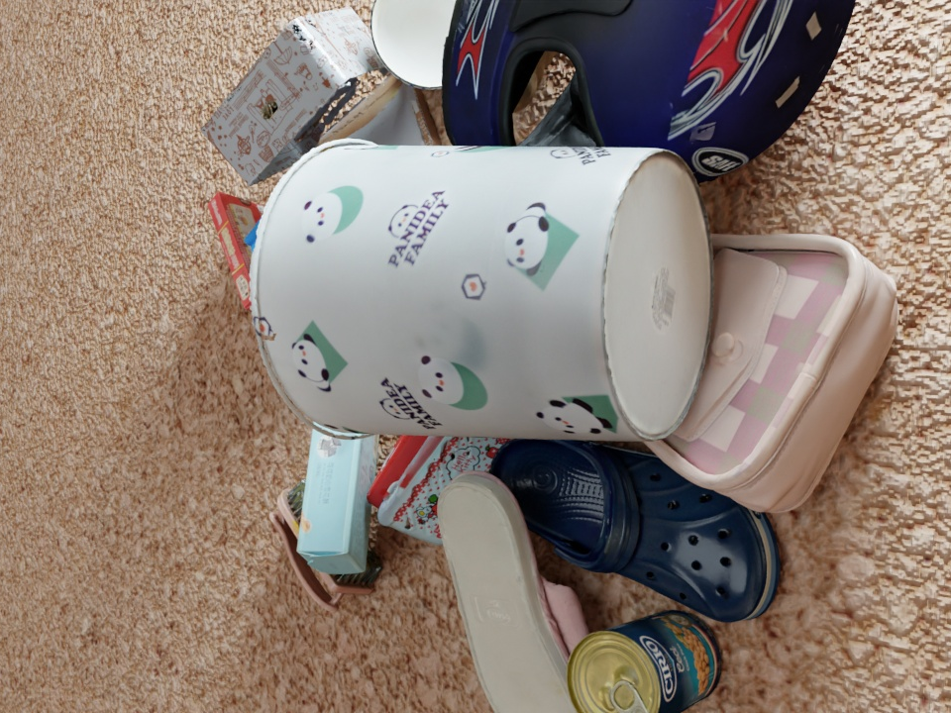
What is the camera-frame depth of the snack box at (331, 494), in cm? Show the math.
Opposite edges: (344, 438), (331, 575)
True size across the line of sight: about 13.3 cm
Size in the image = sqrt((344 - 331)^2 + (575 - 438)^2) = 138 px
Focal length: about 910 px
Depth = focal length * true size / size in the image = 910 * 13.3 / 138 = 87.7 cm
